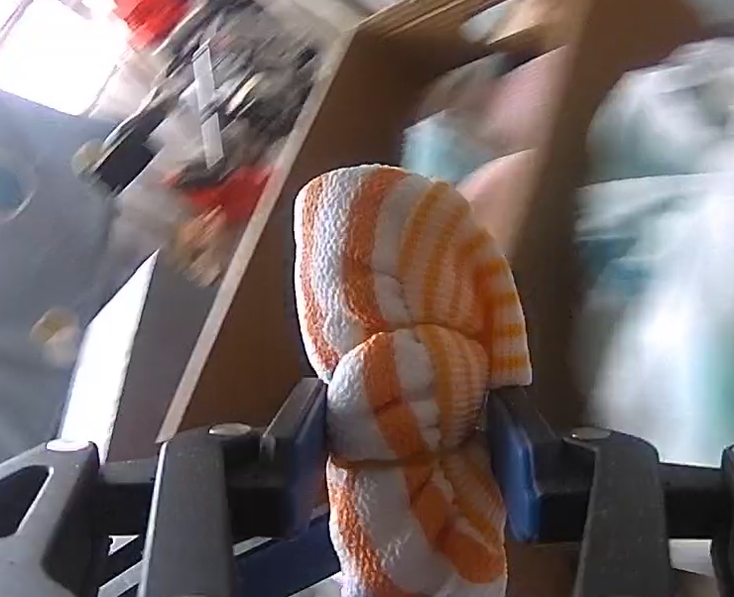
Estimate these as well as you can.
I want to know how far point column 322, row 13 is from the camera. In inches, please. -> 72.0 inches.
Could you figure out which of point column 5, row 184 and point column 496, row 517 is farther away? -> Point column 5, row 184.
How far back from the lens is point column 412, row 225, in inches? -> 5.2 inches.
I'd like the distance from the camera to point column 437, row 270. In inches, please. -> 5.1 inches.
